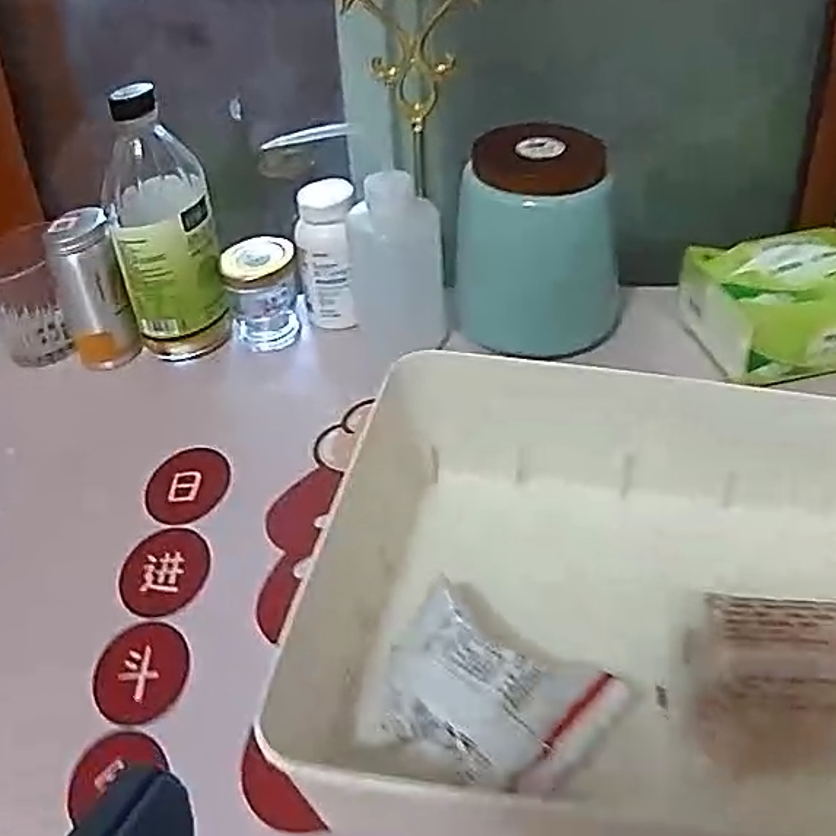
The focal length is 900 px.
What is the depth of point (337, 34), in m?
0.536
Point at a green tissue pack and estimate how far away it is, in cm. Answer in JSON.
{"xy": [791, 302], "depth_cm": 55.6}
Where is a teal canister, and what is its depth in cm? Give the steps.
Location: (534, 251)
Edges: (457, 240), (614, 240)
Size in pixels = 614 − 457 = 157 px
Physical size ≈ 10.1 cm
Distance from the camera = focal length × physical size / size in pixels = 900 × 10.1 / 157 = 57.9 cm
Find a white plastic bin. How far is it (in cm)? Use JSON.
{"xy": [625, 441], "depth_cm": 49.0}
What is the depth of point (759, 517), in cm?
50.8
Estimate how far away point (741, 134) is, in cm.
62.0
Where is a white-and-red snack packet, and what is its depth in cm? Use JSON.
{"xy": [490, 686], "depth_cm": 37.9}
